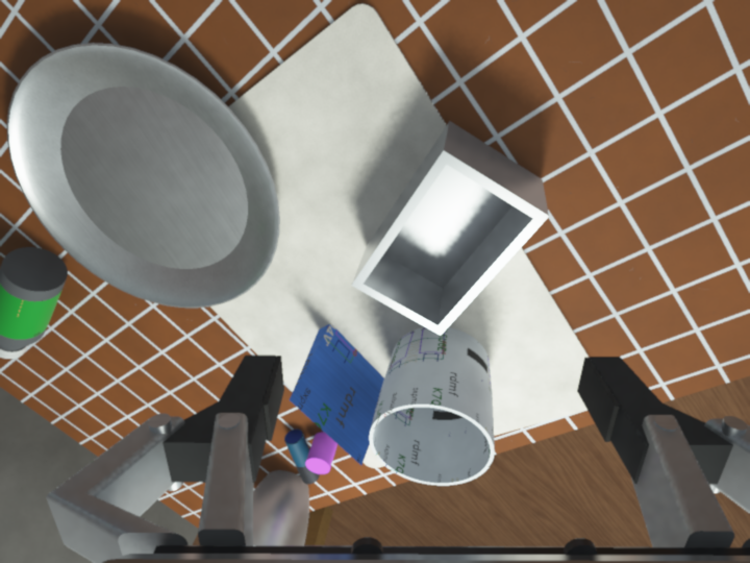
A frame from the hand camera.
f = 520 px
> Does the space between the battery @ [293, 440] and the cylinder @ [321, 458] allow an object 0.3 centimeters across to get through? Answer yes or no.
yes
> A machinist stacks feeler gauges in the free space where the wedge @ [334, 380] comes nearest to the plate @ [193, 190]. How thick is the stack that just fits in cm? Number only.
7.3
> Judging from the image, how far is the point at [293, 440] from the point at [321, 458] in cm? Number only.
3.9
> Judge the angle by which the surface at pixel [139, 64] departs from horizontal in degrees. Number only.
27
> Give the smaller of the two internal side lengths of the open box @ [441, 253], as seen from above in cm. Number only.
6.3
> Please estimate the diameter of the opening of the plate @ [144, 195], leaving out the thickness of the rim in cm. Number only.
21.7
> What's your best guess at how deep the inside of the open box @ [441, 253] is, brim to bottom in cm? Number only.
4.7
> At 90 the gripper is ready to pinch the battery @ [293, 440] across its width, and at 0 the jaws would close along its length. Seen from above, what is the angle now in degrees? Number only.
78
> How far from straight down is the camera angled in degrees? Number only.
37
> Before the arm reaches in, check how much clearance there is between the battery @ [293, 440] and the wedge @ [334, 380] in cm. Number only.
11.3
